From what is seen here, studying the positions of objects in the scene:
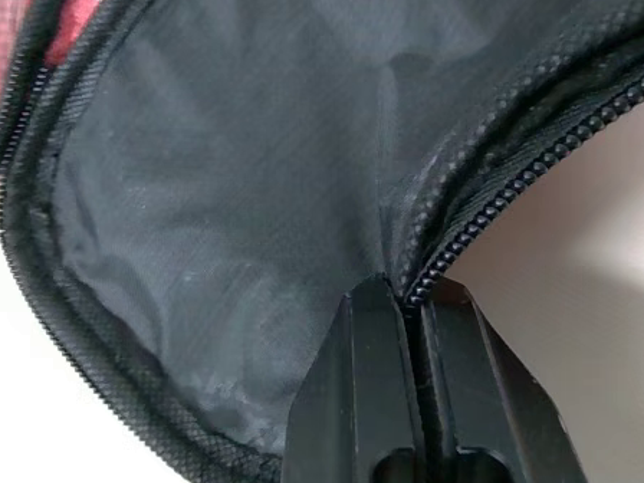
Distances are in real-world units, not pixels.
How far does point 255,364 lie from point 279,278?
18 mm

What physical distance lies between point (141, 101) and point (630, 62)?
10.4 cm

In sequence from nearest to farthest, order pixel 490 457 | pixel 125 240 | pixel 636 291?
pixel 490 457, pixel 636 291, pixel 125 240

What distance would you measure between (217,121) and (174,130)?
0.039ft

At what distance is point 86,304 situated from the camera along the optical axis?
13.7 centimetres

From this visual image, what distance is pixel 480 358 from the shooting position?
69 mm

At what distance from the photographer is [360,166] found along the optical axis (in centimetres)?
10.4

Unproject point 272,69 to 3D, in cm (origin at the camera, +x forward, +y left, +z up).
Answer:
(11.6, 1.0, 3.5)

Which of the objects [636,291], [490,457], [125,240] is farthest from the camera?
[125,240]

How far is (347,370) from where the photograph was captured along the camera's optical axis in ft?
0.225

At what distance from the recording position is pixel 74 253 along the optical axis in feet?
0.474

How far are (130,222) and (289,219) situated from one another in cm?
4.4

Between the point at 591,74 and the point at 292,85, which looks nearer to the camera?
the point at 591,74

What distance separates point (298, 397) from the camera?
0.068 metres

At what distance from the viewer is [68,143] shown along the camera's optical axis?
14.8 cm

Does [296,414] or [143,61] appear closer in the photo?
[296,414]

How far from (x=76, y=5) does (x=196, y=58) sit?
4.1cm

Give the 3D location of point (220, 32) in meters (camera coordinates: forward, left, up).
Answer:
(0.123, 0.022, 0.045)

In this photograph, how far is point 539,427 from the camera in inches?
2.45

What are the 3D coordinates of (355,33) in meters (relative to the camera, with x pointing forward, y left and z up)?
(0.106, -0.006, 0.039)

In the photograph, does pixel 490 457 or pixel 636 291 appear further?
pixel 636 291

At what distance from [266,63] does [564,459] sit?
91 mm

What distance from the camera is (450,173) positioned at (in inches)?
3.06
